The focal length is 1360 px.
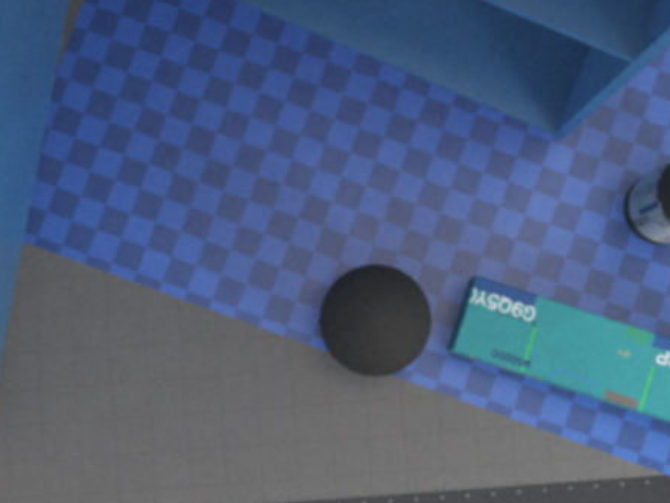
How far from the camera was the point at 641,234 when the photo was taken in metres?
0.839

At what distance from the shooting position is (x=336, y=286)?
0.798 m

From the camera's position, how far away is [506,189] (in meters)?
0.852

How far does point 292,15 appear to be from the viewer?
852mm

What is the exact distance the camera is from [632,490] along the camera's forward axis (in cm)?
177.8

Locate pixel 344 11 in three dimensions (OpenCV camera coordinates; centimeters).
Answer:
(0.6, -15.0, 85.3)

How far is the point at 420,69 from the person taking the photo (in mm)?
851

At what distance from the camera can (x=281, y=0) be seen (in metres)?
0.852

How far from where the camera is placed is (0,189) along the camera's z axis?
76.0 centimetres

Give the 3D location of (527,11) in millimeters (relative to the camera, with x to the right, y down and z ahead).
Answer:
(91, -113, 646)

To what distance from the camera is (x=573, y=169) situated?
2.802 ft
